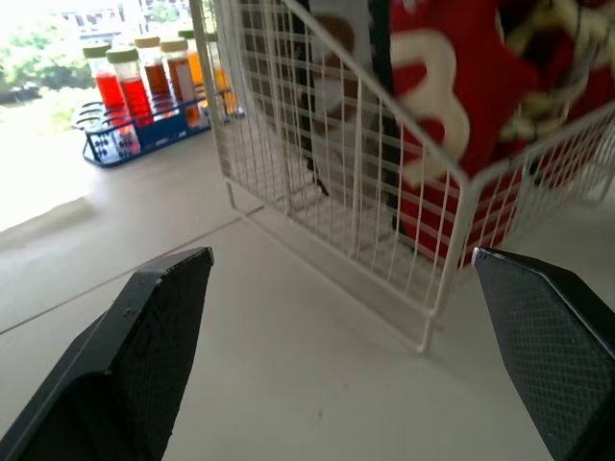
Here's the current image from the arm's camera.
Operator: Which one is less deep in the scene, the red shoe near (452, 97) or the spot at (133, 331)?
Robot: the spot at (133, 331)
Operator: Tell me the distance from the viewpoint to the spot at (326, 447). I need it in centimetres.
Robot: 16.7 centimetres
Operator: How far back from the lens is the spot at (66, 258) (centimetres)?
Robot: 29.7 centimetres
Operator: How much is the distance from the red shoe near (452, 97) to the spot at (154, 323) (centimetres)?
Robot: 13.1 centimetres
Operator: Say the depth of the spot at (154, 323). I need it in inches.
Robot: 2.6 inches
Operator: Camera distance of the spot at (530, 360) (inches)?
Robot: 3.0 inches
